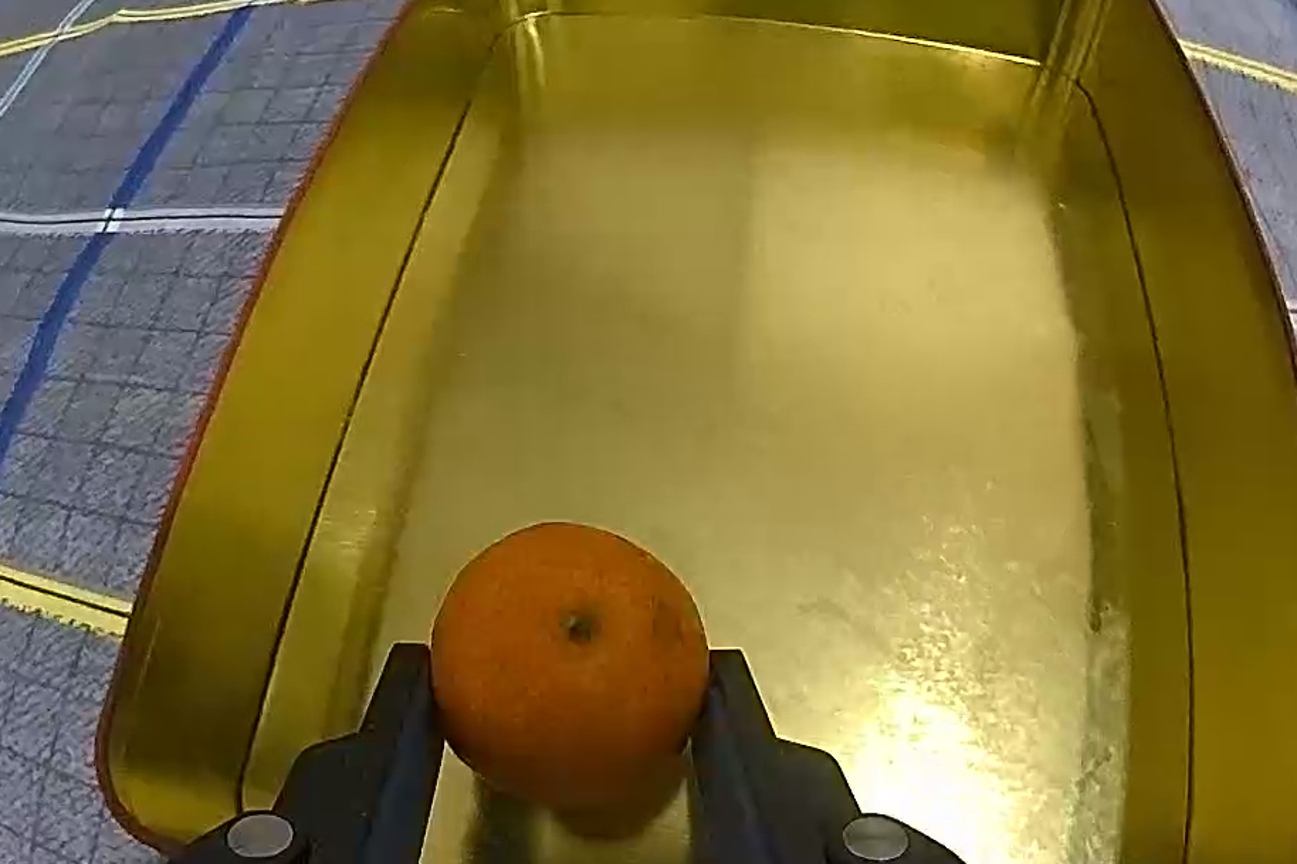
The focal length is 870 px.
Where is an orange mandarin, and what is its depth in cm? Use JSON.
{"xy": [571, 657], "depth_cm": 10.2}
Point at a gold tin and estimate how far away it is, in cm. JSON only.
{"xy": [1255, 392], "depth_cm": 12.1}
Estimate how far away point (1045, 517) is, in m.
0.15
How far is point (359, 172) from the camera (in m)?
0.16
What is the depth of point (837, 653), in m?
0.14
